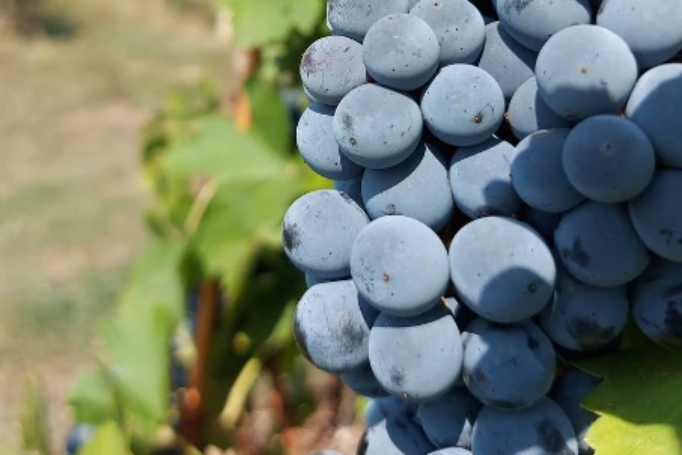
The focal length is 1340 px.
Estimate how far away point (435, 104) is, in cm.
18.3
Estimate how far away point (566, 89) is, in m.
0.176
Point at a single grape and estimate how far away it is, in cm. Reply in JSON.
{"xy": [526, 452], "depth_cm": 18.9}
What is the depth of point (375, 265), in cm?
18.4
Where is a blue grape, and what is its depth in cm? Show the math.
Location: (502, 268)
Endpoints: (461, 229), (541, 308)
Apparent span = sqrt((541 - 461)^2 + (308 - 229)^2) = 112 px
True span ≈ 1.5 cm
Depth = focal length * true span / apparent span = 1340 * 1.5 / 112 = 17.9 cm
